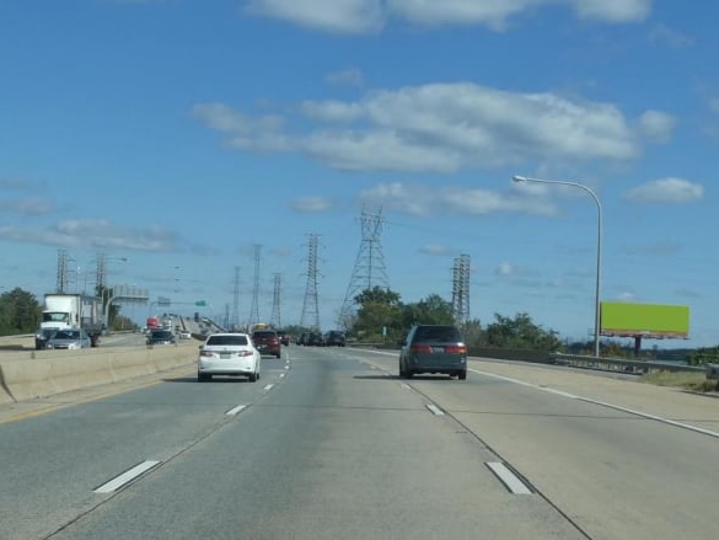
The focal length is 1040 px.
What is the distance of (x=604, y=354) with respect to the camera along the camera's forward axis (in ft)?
218

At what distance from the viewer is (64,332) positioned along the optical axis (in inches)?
2287

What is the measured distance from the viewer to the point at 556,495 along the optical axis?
1101cm

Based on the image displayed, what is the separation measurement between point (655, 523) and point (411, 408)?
1287 centimetres

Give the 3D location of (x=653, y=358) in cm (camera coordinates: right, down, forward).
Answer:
(1924, 580, 6801)

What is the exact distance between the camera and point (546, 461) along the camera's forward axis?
45.1 feet

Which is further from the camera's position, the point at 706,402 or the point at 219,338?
the point at 219,338

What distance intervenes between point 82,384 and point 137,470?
1621 centimetres

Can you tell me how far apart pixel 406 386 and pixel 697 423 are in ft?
39.5

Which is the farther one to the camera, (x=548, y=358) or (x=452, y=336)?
(x=548, y=358)

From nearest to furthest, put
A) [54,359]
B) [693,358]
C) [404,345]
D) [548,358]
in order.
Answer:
[54,359] < [404,345] < [693,358] < [548,358]

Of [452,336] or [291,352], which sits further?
[291,352]

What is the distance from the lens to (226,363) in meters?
32.5

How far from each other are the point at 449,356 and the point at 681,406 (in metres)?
10.7

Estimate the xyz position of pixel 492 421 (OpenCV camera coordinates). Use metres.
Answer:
(2.52, 2.87, 19.70)

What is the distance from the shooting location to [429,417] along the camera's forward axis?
792 inches

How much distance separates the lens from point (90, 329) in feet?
253

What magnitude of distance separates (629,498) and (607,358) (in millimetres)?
44420

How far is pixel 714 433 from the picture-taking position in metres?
18.1

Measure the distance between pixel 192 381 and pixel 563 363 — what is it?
3462cm

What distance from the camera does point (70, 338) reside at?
56998 mm

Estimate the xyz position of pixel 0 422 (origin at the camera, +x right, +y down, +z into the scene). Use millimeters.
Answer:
(-6089, 2586, 17502)

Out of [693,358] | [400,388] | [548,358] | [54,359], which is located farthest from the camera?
[548,358]
